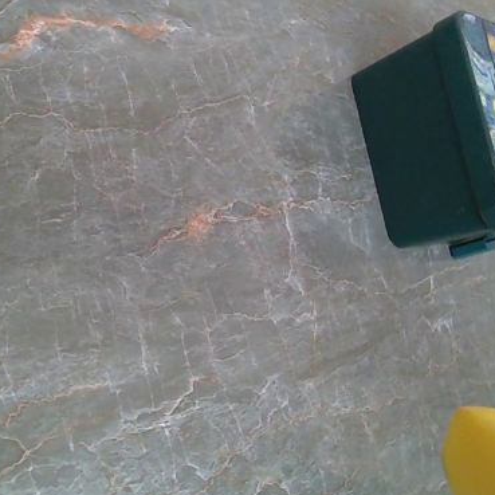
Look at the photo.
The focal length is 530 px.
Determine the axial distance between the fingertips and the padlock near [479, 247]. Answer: Depth-wise, along the approach, the padlock near [479, 247] lies in front of the fingers by 10.3 in.
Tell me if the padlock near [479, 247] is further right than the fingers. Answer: yep
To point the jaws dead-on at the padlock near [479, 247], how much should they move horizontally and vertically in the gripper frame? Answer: In the gripper frame, pointing the fingers straight at the padlock near [479, 247] calls for a shift of 8.2 in to the right and 3.7 in down.
